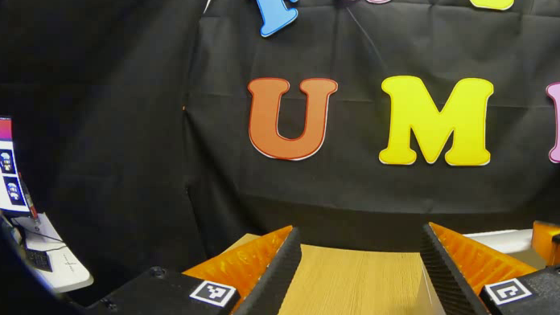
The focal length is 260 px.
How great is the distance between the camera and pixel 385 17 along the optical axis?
2.048 ft

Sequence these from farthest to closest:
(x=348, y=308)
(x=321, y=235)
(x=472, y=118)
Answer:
1. (x=321, y=235)
2. (x=472, y=118)
3. (x=348, y=308)

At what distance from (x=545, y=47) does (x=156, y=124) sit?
1295 millimetres

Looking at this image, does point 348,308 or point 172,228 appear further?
point 172,228

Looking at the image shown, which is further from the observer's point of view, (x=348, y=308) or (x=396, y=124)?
(x=396, y=124)

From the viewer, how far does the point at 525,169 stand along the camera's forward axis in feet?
1.616

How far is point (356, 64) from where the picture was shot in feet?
2.232

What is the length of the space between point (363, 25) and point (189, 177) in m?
0.831

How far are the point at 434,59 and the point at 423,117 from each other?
205mm

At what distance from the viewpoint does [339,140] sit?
0.721 meters

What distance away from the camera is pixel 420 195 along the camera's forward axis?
64.2 cm

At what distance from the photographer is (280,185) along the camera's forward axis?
796 mm

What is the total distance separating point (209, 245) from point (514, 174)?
3.660 ft

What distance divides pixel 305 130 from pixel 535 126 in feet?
2.305

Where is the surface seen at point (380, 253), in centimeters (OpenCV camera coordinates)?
(25.6, 31.7, 64.3)

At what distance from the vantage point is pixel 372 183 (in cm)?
69.0

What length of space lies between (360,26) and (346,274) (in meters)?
0.798

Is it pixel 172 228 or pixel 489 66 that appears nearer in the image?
pixel 489 66

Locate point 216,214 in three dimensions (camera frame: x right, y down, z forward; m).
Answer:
(-0.243, 0.236, 0.920)

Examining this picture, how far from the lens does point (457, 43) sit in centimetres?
55.2

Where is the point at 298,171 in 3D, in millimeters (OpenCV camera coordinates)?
(55, 48, 772)

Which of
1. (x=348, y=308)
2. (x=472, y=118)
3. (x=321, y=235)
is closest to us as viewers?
(x=348, y=308)

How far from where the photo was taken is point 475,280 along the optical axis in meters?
0.067
